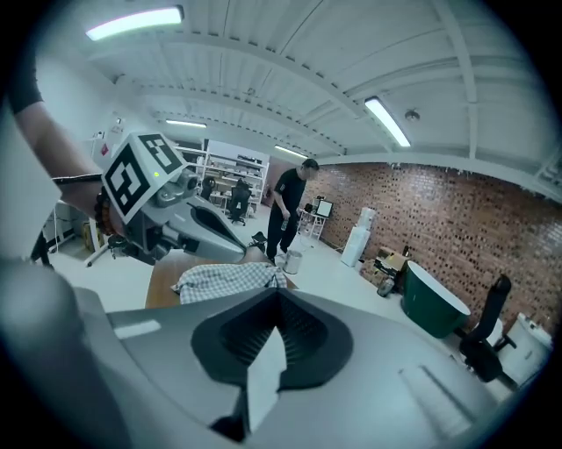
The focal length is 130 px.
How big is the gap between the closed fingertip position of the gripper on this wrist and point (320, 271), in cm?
239.8

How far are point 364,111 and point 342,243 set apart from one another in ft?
9.825

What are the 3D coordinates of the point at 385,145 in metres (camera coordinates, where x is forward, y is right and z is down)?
(2.193, 2.241, -1.629)

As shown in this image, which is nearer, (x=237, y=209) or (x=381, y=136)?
(x=381, y=136)

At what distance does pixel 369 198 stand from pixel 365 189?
10.15 inches

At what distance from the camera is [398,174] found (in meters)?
2.235

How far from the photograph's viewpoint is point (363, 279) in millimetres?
2207

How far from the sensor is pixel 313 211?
12.559 feet

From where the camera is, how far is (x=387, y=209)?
2.407 m

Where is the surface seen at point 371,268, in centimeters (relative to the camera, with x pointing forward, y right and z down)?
(218.7, 173.1, 90.8)

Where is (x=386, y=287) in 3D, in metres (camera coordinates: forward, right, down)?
(1.722, 1.751, 1.086)

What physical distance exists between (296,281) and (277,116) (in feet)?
11.125

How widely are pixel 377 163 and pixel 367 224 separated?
1574 millimetres

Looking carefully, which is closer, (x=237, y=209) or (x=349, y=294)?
(x=349, y=294)

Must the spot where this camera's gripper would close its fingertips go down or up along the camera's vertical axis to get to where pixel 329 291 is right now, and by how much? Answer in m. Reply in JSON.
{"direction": "down", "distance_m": 0.958}

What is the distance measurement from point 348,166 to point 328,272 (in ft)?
9.870

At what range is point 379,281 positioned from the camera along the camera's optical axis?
196.1 cm

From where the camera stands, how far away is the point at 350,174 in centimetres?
337.9

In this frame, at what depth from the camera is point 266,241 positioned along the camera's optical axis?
2.201m

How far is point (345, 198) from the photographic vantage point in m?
3.455

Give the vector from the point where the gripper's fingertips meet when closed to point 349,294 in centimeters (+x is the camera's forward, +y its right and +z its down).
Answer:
(162.0, 103.6, 103.9)

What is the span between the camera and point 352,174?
3.323m

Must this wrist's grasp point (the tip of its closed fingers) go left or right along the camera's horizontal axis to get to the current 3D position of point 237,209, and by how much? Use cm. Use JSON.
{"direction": "left", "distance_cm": 107.5}

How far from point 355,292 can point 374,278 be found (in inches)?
25.30
